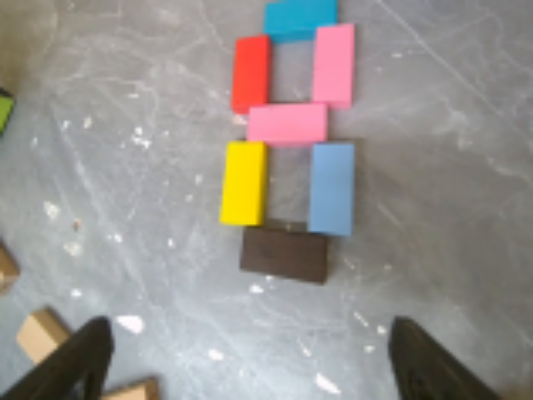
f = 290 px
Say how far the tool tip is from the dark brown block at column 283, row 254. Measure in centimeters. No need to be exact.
11
